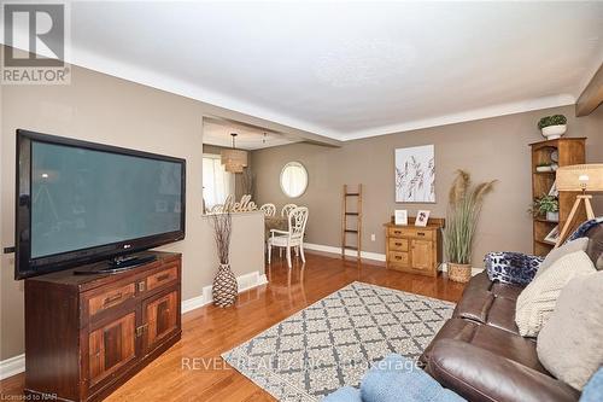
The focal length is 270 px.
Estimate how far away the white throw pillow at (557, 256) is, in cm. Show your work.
Endpoints: (539, 266), (588, 239)
Actual span ≈ 34.7 cm
Span in the image = √((588 - 539)² + (266 - 239)²) = 56 px
Distance from the camera = focal length · actual span / span in the image = 270 · 34.7 / 56 = 167.3 cm
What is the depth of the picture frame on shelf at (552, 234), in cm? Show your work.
Endpoints: (558, 225), (544, 241)
Actual span ≈ 23.1 cm
Span in the image = √((558 - 544)² + (241 - 225)²) = 21 px
Distance from the camera = focal length · actual span / span in the image = 270 · 23.1 / 21 = 297.0 cm
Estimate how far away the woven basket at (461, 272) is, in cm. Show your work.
Endpoints: (447, 272), (471, 272)
Actual span ≈ 32.7 cm
Span in the image = 471 - 447 = 24 px
Distance from the camera = focal length · actual span / span in the image = 270 · 32.7 / 24 = 367.9 cm
